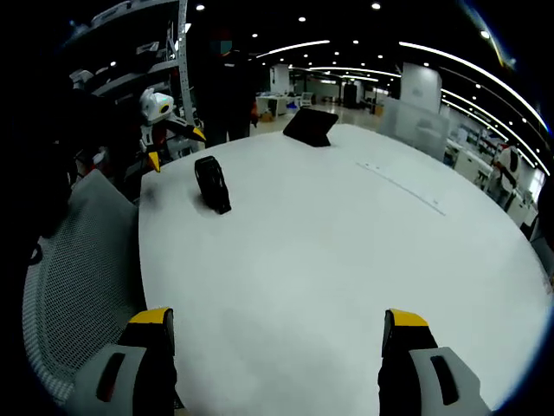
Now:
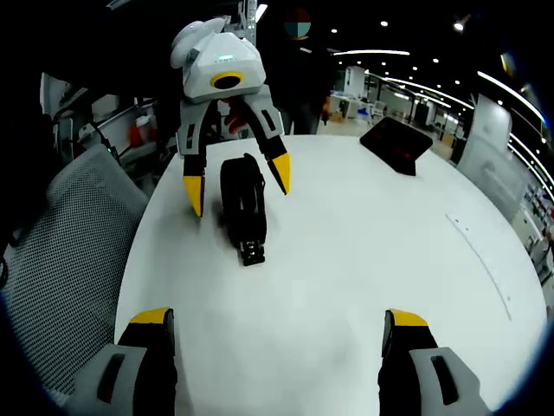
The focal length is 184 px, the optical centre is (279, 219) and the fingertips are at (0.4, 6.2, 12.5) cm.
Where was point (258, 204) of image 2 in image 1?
[222, 181]
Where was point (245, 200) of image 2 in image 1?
[215, 177]
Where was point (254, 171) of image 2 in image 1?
[215, 163]
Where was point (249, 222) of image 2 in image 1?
[219, 191]
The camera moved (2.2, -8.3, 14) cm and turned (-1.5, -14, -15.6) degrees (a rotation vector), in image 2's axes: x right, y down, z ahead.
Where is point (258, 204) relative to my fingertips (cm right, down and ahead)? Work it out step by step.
Match in image 1: (222, 181)
Lens distortion: too large to triangulate
Depth ≈ 19.1 cm
Right of the camera = (x − centre x) × depth / focal length = (258 − 279) × 19.1 / 184 = -2.2 cm
Down from the camera = (y − centre y) × depth / focal length = (204 − 219) × 19.1 / 184 = -1.6 cm
From the fingertips = (right, down, depth) − fingertips = (-2.2, -1.6, 19.1) − (0.4, 6.2, 12.5) = (-2.6, -7.8, 6.6) cm
Would the fingertips close on that exact spot? no
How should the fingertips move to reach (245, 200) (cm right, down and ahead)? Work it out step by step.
Match in image 1: (215, 177)
Lens distortion: too large to triangulate
Depth ≈ 19.0 cm
Right of the camera = (x − centre x) × depth / focal length = (245 − 279) × 19.0 / 184 = -3.5 cm
Down from the camera = (y − centre y) × depth / focal length = (200 − 219) × 19.0 / 184 = -2.0 cm
From the fingertips = (right, down, depth) − fingertips = (-3.5, -2.0, 19.0) − (0.4, 6.2, 12.5) = (-3.9, -8.2, 6.5) cm
Would the fingertips close on that exact spot? no
